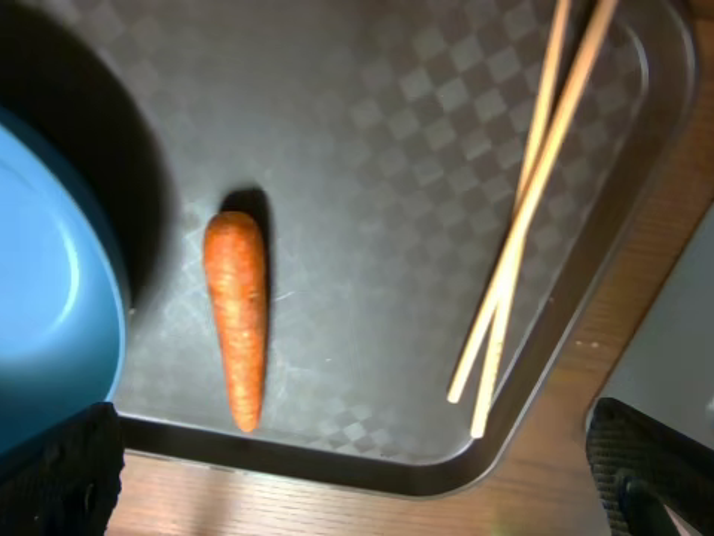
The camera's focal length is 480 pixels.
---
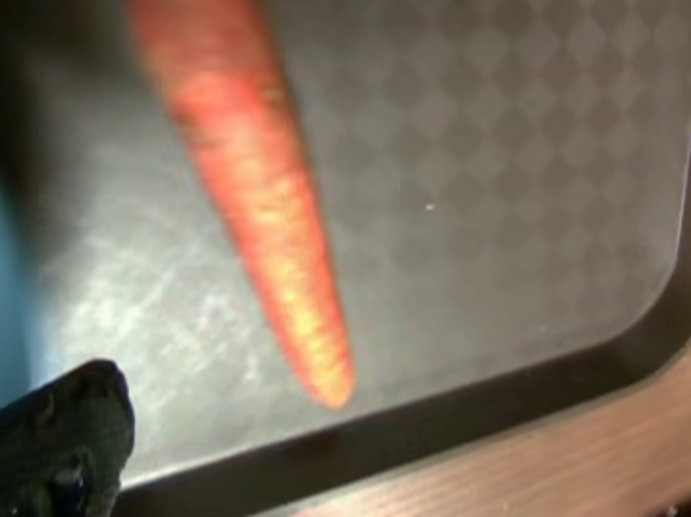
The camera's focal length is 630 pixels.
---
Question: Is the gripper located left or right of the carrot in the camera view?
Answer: right

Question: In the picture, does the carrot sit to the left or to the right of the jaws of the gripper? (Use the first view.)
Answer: left

